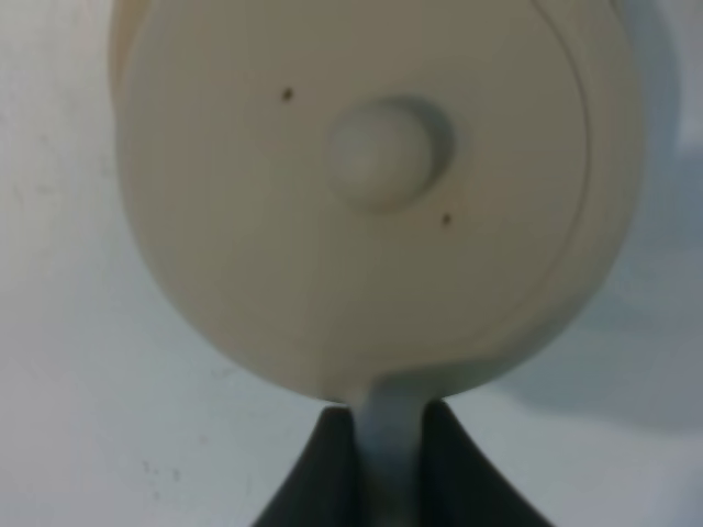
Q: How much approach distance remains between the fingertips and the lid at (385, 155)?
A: 2.1 cm
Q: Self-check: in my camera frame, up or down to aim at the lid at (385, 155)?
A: up
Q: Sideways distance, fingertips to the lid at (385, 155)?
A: 0.2 cm right
